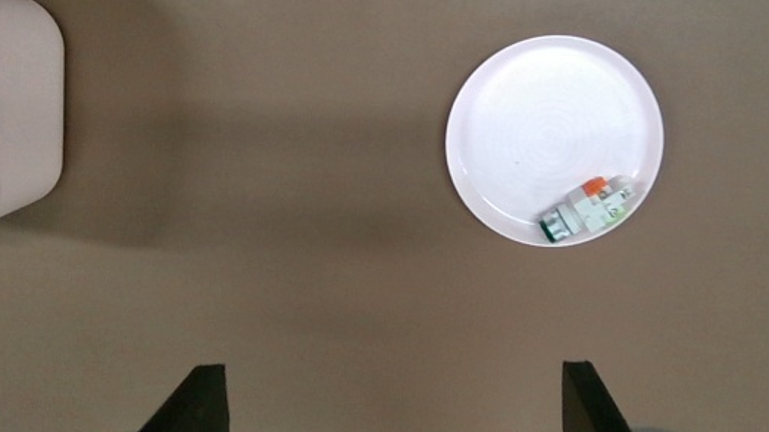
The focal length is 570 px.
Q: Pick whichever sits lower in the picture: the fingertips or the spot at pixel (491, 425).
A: The spot at pixel (491, 425).
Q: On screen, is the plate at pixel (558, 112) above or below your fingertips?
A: Above.
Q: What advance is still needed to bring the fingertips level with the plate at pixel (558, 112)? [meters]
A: 0.34 m.
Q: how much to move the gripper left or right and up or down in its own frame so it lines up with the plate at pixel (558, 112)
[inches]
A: Right 5 in; up 3 in.
